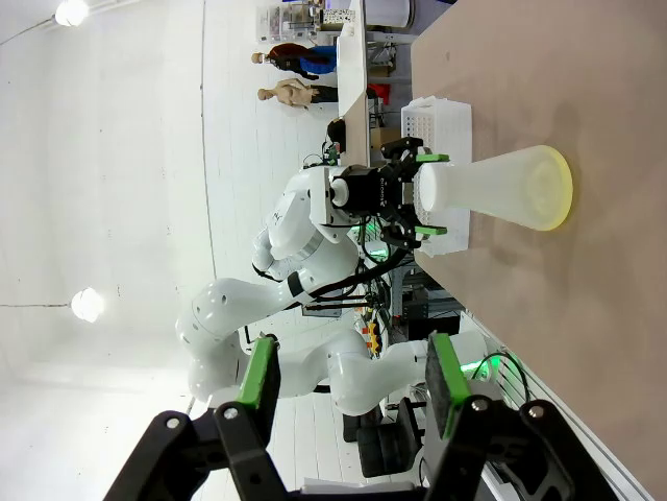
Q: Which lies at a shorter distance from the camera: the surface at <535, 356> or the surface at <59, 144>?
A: The surface at <535, 356>.
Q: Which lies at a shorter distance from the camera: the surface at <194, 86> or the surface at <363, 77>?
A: The surface at <363, 77>.
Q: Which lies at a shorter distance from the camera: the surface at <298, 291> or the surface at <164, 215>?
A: The surface at <298, 291>.
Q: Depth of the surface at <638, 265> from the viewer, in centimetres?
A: 27cm.
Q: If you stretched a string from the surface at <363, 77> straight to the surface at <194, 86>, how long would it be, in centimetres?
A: 252cm.
